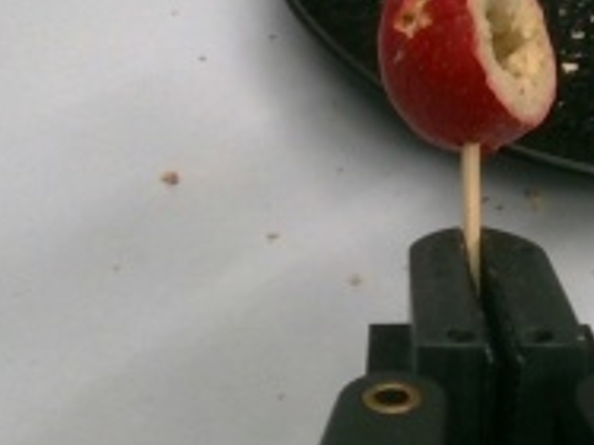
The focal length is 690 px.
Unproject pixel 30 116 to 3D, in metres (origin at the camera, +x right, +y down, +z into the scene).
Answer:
(-0.071, -0.028, 0.199)

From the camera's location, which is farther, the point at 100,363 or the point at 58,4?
the point at 58,4

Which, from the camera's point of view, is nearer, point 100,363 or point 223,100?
point 100,363

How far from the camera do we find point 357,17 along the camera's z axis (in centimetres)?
20.0

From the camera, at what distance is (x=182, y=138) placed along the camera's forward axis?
0.638ft

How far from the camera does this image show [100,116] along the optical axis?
199mm

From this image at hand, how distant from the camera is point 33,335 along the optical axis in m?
0.158

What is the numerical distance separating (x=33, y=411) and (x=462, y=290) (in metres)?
0.101

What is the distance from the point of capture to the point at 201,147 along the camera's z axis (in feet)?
0.631

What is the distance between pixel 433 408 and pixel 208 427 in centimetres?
8.6

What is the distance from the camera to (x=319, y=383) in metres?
0.150

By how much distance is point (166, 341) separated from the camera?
0.157m

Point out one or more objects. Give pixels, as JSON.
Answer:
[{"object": "skewer", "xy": [471, 195]}]

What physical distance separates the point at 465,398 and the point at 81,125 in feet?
0.494

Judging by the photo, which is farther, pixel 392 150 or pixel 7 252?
pixel 392 150

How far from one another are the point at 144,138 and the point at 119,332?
0.059 m

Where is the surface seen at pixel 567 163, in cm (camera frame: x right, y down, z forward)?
(6.6, -1.4, 16.1)

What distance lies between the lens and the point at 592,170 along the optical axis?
0.524 feet
